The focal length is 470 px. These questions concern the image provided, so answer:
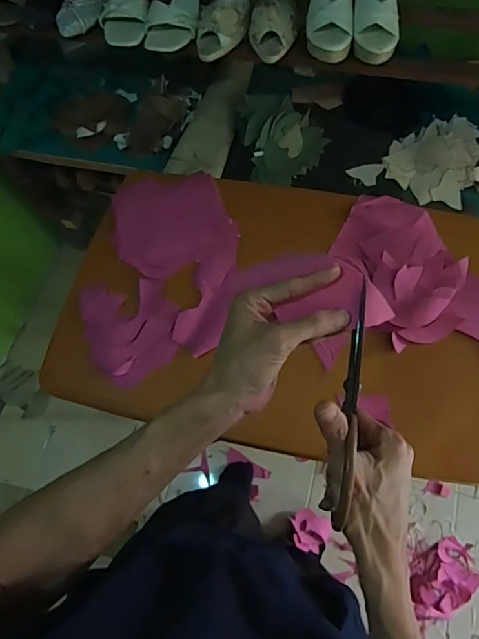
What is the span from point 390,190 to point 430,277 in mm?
286

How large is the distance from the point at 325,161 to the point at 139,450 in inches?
31.96

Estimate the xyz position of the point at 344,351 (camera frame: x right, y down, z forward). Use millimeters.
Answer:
(173, 49, 765)

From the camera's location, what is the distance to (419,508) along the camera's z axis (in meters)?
1.334

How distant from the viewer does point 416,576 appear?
1.292 metres

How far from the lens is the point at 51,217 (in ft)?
4.886

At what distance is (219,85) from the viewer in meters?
0.992

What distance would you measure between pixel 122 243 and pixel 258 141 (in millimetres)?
372

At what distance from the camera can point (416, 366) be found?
2.438ft

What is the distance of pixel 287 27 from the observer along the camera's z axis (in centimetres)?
79.3

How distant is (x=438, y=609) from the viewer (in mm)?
1260

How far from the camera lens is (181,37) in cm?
83.4

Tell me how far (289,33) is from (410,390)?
661mm

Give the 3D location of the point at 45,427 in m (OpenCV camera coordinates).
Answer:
(-0.593, 0.323, 1.524)

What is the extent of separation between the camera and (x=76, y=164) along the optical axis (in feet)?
3.419

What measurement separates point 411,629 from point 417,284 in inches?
21.20

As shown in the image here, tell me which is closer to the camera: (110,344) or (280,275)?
(280,275)

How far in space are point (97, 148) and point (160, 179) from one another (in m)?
0.251

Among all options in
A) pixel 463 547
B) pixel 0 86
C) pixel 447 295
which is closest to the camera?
pixel 447 295

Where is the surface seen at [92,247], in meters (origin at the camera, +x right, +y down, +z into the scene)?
(-0.277, -0.140, 0.894)

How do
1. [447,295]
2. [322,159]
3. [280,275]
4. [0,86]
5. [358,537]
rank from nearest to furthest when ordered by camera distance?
[358,537] < [280,275] < [447,295] < [322,159] < [0,86]

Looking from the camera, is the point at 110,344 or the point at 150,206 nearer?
the point at 110,344
